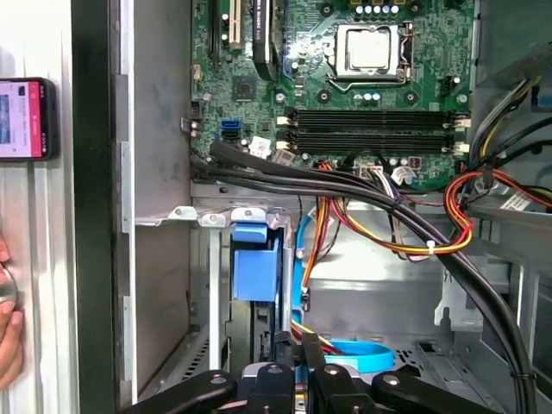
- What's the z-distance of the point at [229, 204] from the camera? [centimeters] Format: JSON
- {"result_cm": 32.5}
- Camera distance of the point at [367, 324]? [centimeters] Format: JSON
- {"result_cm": 32.9}
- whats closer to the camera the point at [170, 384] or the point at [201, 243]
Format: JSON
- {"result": "point at [170, 384]"}
